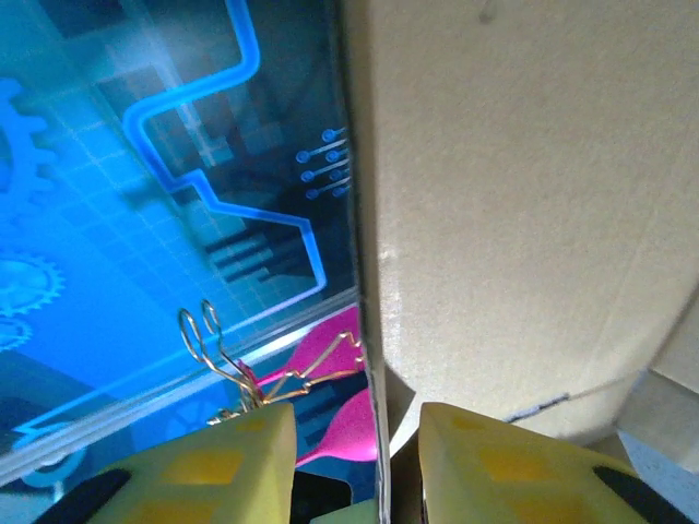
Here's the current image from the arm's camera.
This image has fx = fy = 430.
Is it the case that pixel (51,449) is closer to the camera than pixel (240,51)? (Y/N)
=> N
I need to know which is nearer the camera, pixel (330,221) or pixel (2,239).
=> The closer one is pixel (2,239).
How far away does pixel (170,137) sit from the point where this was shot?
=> Approximately 447 millimetres.
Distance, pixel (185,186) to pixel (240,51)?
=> Roughly 173 millimetres.
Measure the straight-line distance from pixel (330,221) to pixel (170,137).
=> Roughly 289 millimetres.
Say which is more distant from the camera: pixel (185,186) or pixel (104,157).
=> Pixel (185,186), I'd say.
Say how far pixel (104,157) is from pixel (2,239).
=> They're about 148 millimetres apart.
